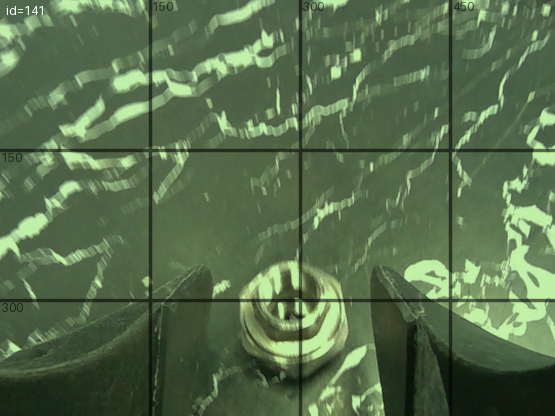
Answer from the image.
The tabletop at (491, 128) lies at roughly 25 centimetres from the camera.
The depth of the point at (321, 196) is 23 centimetres.
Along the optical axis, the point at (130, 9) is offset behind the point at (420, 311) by 24 centimetres.
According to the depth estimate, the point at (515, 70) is 28 centimetres from the camera.
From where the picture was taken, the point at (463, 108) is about 26 centimetres away.
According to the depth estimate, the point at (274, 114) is 26 centimetres from the camera.
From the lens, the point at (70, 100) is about 28 centimetres away.
